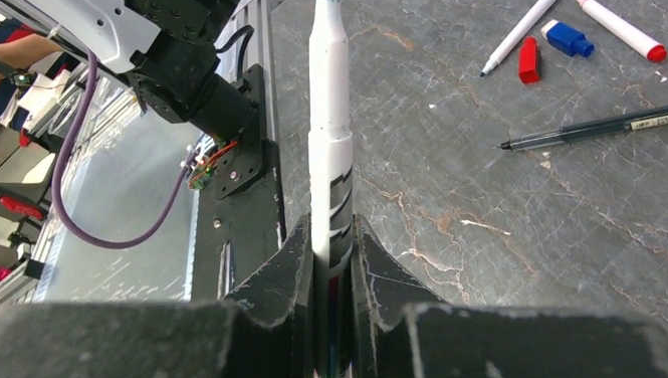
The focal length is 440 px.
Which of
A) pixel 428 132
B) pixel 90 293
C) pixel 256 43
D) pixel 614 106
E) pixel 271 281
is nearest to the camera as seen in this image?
pixel 271 281

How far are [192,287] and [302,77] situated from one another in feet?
0.832

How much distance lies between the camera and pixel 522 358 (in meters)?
0.032

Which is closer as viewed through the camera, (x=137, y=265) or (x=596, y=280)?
(x=596, y=280)

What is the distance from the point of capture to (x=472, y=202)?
0.930ft

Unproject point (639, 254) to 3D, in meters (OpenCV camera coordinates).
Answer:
(0.151, 0.032, 0.212)

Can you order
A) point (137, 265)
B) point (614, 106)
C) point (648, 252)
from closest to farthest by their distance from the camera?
1. point (648, 252)
2. point (614, 106)
3. point (137, 265)

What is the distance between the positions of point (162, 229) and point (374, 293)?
0.490m

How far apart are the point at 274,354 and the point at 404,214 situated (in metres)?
0.270

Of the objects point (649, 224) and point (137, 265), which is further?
point (137, 265)

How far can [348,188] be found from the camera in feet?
0.331

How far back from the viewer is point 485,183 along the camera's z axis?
284 millimetres

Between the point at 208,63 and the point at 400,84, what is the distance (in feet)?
0.645

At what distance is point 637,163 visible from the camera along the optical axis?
0.231m

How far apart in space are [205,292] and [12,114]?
1330 millimetres

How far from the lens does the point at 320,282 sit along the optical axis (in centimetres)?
10.4

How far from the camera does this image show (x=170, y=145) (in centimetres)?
63.3

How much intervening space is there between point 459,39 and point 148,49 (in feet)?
0.920

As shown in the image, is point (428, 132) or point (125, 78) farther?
point (125, 78)

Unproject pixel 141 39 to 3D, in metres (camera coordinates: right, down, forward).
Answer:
(-0.175, -0.135, 0.389)

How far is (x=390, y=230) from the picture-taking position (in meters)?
0.314

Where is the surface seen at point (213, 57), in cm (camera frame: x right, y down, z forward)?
(-12.3, -13.4, 43.9)

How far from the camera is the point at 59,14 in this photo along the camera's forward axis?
362mm
